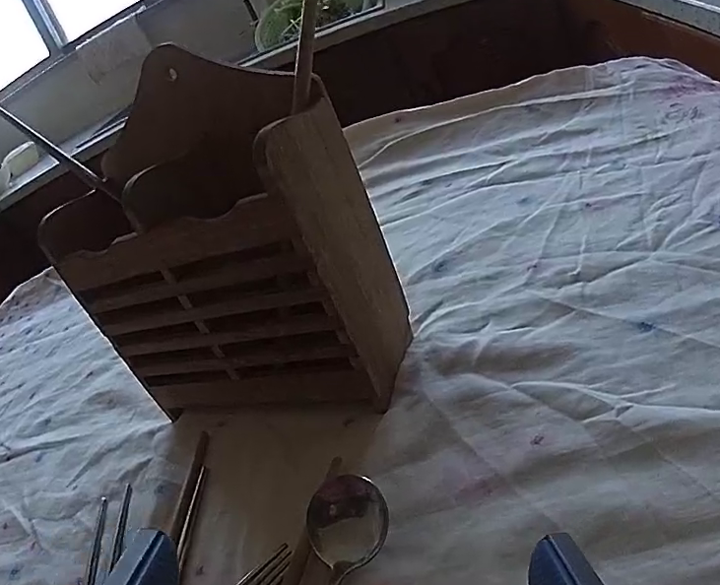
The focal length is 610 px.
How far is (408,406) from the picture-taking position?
0.900 feet

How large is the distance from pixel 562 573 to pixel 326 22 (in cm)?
143.3

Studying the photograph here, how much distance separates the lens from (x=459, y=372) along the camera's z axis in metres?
0.278

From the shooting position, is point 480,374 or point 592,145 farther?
point 592,145

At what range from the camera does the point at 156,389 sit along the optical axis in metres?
0.325

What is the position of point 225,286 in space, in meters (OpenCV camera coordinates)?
(-0.059, -0.003, 0.264)

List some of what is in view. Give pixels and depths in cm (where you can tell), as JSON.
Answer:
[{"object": "crumpled white cloth", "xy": [683, 315], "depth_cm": 25.1}, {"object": "thin stick", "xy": [308, 0]}, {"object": "metal spoon", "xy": [348, 527], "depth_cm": 20.7}]

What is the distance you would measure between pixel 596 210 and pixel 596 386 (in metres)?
0.149

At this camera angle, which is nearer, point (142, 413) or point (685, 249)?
point (685, 249)

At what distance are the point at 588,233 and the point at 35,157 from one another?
1.798 meters

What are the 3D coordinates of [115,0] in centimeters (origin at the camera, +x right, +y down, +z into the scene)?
(-81.9, -103.3, 180.0)

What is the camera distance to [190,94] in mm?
278

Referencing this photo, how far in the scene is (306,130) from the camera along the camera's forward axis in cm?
24.2

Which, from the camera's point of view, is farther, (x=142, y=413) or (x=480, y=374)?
(x=142, y=413)

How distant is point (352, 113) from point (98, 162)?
1.971ft

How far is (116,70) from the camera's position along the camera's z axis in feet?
5.623

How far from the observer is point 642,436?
209 millimetres

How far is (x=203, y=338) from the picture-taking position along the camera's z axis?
0.284 metres
